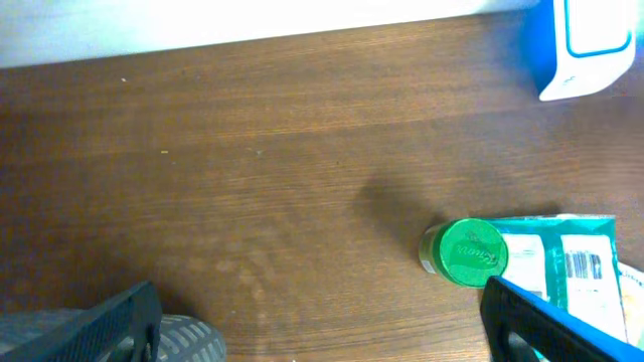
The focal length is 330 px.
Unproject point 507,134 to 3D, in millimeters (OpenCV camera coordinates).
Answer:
(240, -62, 422)

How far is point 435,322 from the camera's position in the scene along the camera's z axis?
1.241ft

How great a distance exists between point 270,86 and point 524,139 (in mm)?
345

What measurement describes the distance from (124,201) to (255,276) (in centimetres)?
20.2

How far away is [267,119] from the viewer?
44.3cm

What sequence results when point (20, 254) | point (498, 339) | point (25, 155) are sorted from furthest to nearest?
point (25, 155)
point (20, 254)
point (498, 339)

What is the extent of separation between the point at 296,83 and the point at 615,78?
397 mm

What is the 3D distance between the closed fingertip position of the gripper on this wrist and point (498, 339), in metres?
0.050

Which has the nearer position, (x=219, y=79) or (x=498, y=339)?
(x=498, y=339)

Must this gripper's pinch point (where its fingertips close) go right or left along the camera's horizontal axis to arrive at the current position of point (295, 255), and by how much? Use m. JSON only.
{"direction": "left", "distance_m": 0.033}

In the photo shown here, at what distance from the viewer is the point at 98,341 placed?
0.070 metres

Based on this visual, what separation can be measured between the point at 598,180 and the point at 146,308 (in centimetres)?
50.4

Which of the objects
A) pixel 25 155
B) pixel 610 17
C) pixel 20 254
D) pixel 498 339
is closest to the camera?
pixel 498 339

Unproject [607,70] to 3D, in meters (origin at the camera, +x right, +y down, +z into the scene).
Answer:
(0.331, -0.129, 0.376)

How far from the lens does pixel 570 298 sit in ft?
1.153

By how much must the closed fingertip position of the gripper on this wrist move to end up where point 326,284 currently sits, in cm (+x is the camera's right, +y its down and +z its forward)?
(0.5, 9.0, 29.8)

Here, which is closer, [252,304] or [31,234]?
[252,304]

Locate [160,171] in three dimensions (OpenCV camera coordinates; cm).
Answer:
(-21.7, -1.4, 43.5)

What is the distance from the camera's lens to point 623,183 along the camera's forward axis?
40.1 centimetres

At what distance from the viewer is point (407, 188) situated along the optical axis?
0.414 m

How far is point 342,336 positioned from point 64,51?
1.774 feet

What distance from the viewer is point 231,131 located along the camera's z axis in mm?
442

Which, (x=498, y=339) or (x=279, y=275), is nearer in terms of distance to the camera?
(x=498, y=339)

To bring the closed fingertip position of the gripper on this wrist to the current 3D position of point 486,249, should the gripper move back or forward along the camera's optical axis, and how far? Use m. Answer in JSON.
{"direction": "forward", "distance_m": 0.217}

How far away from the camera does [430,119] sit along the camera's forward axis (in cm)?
43.2

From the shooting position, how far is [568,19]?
1.207 feet

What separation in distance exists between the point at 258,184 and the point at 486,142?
11.84 inches
